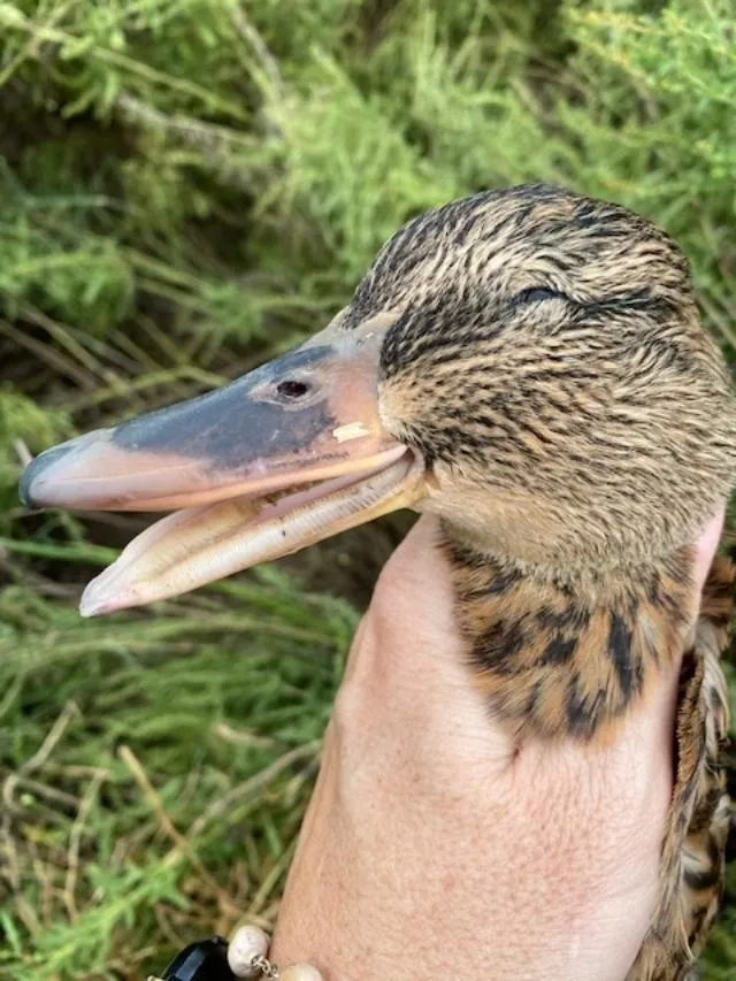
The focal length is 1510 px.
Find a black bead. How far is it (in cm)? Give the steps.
Location: (201, 963)
Edges: (163, 972), (227, 957)
Size in pixels = sqrt((227 - 163)^2 + (972 - 957)^2) = 66 px
Actual size ≈ 1.1 cm
Depth = focal length * actual size / size in pixels = 1510 * 1.1 / 66 = 25.2 cm
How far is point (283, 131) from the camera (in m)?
0.321
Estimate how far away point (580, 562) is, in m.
0.222
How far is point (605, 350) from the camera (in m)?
0.203
